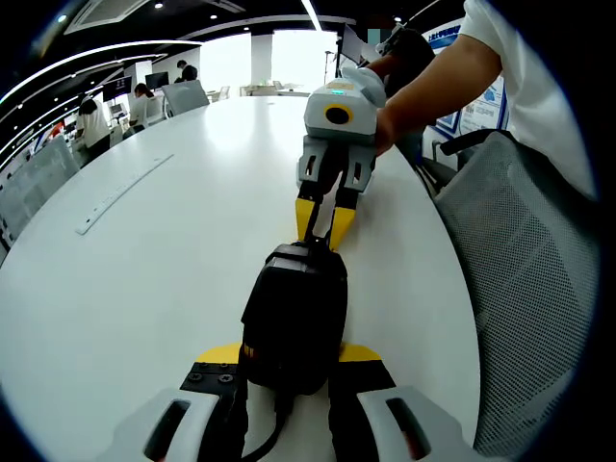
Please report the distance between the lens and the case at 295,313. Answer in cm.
8 cm

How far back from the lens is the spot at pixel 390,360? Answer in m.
0.13 m

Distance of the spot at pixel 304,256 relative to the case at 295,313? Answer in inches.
1 in

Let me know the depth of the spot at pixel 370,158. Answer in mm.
204 mm

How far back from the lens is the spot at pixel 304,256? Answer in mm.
97 mm

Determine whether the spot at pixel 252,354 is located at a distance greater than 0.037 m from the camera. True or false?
True

